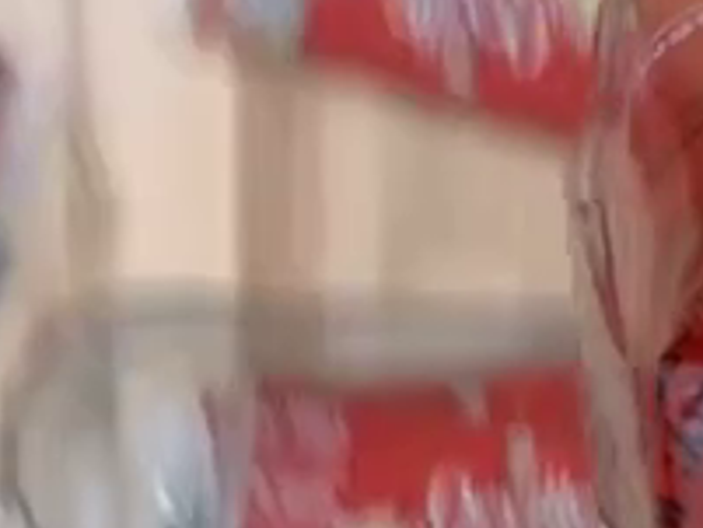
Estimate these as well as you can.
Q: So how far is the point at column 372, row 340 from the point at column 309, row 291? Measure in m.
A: Straight line: 0.026 m.
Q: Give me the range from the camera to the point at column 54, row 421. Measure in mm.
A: 363 mm from the camera.
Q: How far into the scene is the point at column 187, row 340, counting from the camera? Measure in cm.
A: Depth: 37.0 cm.
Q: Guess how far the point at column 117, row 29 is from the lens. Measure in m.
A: 0.365 m, roughly.
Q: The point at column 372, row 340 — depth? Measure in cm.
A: It's 38.0 cm away.
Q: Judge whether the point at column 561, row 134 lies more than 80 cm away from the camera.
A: no
